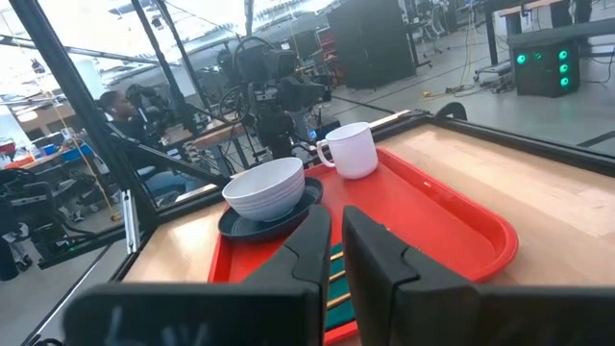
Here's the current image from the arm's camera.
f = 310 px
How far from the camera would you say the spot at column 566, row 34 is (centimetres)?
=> 278.5 cm
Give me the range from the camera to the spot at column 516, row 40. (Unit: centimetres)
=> 313.6 cm
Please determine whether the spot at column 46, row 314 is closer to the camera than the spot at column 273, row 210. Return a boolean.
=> false
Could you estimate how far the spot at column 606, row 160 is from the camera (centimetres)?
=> 37.6 cm
